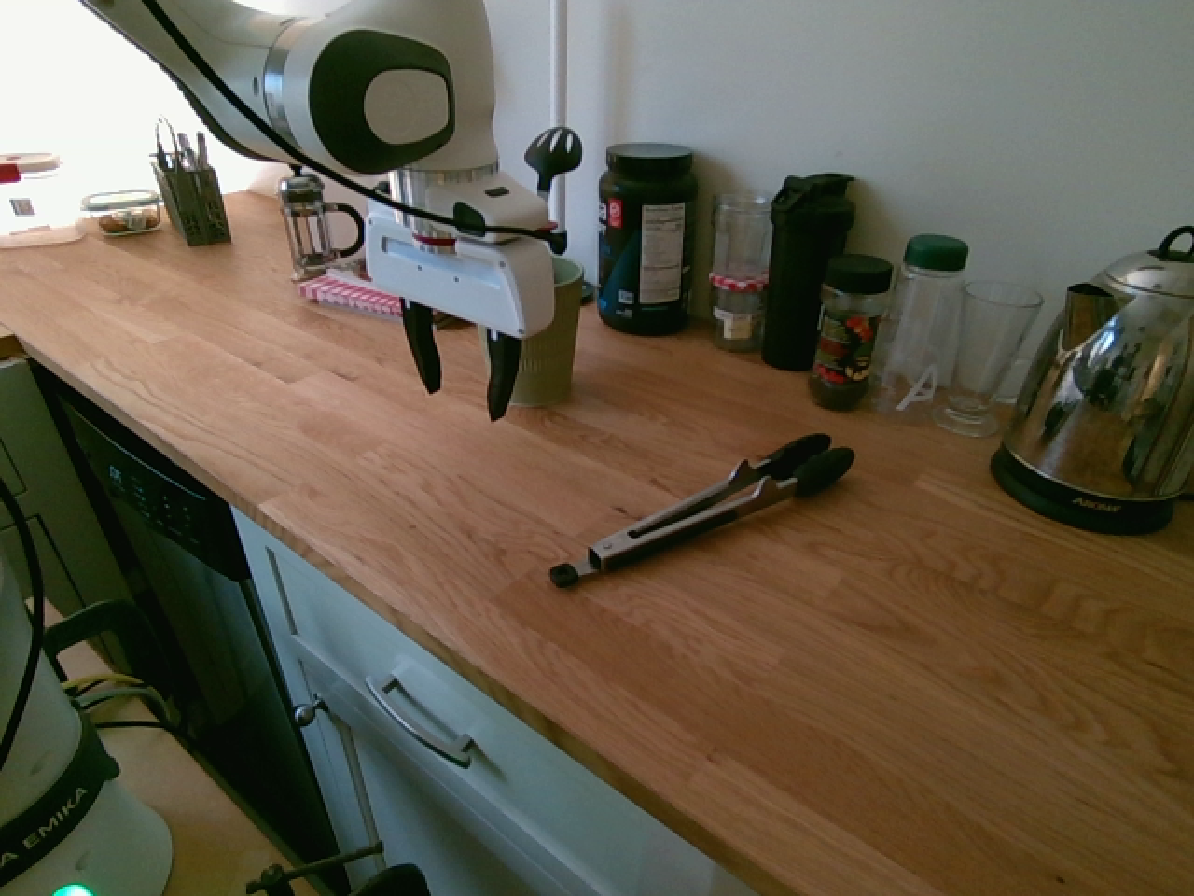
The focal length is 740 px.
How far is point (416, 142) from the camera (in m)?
0.491
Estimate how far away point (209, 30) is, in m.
0.485
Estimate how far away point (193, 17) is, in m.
0.473
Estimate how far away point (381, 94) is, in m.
0.462
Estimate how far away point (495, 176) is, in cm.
58.3
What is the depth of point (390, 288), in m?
0.672
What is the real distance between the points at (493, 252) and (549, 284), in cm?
5.3
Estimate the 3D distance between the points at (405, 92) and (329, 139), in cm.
5.8
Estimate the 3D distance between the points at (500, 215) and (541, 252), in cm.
4.8
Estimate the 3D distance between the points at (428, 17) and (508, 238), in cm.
15.2
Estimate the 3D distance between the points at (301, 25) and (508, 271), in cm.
20.4
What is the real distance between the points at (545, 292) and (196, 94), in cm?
27.4
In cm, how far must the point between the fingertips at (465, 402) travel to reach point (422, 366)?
5.3
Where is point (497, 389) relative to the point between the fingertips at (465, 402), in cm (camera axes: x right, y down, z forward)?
3.7, -0.8, -5.1
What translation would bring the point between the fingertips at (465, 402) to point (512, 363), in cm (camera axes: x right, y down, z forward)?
5.1, -3.1, -5.2
